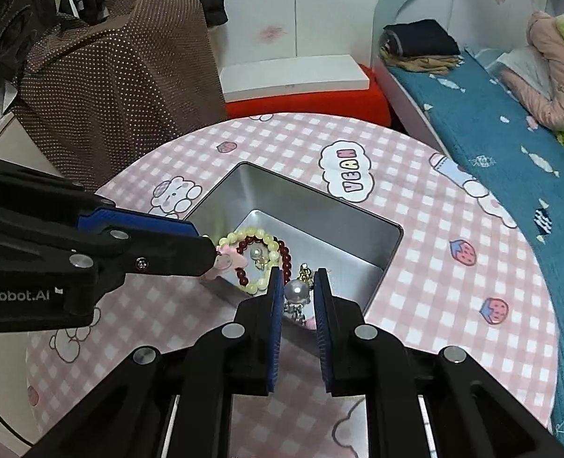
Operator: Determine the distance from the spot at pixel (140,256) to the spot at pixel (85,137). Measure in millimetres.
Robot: 798 millimetres
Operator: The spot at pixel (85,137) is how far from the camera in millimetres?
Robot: 651 millimetres
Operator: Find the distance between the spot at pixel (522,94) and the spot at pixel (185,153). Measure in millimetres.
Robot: 1318 millimetres
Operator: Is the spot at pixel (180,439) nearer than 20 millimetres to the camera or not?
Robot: No
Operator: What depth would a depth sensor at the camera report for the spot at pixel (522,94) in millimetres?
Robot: 811 millimetres
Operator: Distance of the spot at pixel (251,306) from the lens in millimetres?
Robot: 97 millimetres
